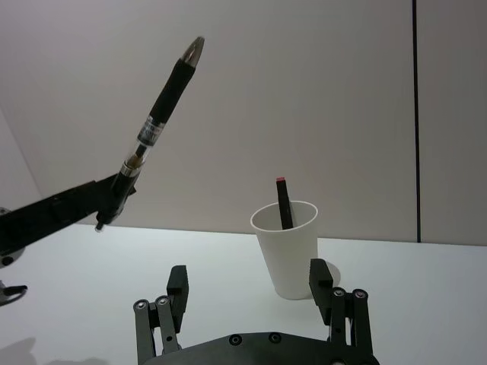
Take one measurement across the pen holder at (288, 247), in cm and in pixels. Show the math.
Physical size ≈ 6.9 cm
Opposite edges: (262, 250), (316, 250)
Apparent size = 316 − 262 = 54 px
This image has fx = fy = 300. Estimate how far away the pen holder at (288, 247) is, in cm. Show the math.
Distance = focal length × physical size / apparent size = 300 × 6.9 / 54 = 38.3 cm
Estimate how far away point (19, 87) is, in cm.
74.0
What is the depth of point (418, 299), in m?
0.37
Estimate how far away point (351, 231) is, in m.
0.50
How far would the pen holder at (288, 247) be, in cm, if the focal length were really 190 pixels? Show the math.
Distance = focal length × physical size / apparent size = 190 × 6.9 / 54 = 24.3 cm
